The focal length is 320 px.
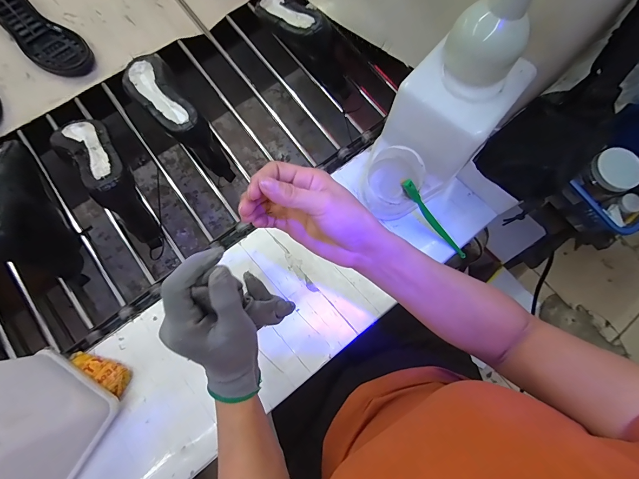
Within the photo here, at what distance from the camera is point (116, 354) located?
0.462m

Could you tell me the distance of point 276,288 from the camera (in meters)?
0.493

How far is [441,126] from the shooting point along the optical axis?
1.359ft

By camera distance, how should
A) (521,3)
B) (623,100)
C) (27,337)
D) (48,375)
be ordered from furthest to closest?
1. (623,100)
2. (27,337)
3. (48,375)
4. (521,3)

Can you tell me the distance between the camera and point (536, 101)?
0.517 metres

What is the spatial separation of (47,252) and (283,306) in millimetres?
417

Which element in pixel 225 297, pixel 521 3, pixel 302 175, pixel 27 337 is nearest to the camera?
pixel 225 297

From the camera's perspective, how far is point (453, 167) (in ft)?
1.495

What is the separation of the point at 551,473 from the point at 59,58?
3.070 feet

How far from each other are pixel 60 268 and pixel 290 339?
39.5 centimetres

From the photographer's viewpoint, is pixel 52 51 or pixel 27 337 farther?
pixel 52 51

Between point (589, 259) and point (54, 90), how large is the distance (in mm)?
1824

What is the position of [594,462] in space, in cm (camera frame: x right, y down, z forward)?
(16.7, 13.6, 19.2)

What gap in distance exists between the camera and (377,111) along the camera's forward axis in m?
0.600

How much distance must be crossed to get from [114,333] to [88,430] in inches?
5.07

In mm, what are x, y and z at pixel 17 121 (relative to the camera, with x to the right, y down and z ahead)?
(-568, -221, 593)

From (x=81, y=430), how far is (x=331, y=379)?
340 mm

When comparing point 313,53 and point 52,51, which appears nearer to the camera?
point 313,53

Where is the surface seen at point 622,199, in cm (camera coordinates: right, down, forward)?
(66.9, -8.9, 69.7)

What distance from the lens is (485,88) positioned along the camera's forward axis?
0.408 m

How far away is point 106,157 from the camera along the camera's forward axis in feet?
1.603

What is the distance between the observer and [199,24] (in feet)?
2.193

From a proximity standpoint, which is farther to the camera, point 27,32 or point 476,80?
point 27,32
